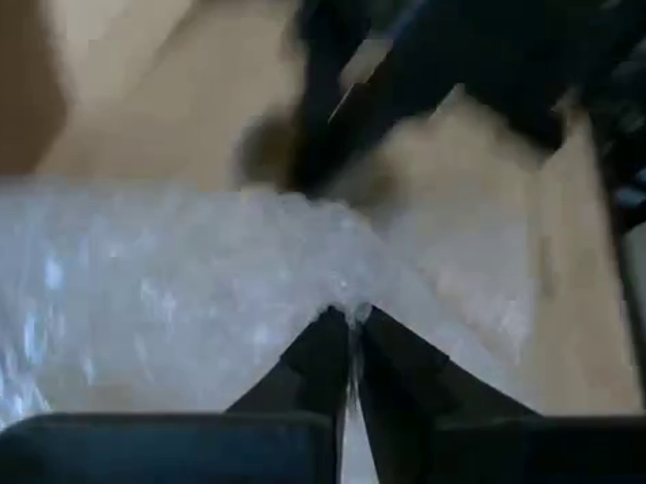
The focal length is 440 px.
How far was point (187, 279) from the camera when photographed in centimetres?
27.3

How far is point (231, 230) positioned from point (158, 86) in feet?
0.51

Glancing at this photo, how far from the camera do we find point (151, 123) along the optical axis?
1.109 feet

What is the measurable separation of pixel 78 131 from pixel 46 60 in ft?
0.18

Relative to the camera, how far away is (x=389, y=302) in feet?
1.01

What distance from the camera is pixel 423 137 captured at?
42.1cm

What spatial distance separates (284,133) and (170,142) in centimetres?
9.4

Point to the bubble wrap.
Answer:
(340, 298)

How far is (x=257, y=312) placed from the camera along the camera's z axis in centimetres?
27.4

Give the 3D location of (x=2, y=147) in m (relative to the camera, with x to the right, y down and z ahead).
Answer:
(-0.189, -0.056, 0.252)

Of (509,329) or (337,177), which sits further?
(509,329)

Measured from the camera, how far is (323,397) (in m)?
0.06

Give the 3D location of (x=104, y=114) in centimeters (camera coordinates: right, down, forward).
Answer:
(-16.7, -9.7, 32.9)

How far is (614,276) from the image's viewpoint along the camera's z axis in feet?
1.28

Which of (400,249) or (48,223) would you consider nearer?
(48,223)

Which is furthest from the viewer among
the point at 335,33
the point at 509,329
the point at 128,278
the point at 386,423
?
the point at 509,329

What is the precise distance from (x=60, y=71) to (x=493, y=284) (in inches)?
13.79

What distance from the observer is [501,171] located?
1.398 ft
